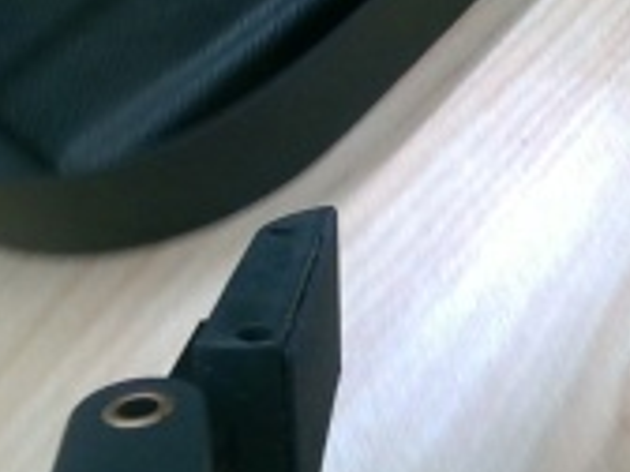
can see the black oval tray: Y.
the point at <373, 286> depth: 17.8cm.
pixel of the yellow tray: Yellow tray not found.
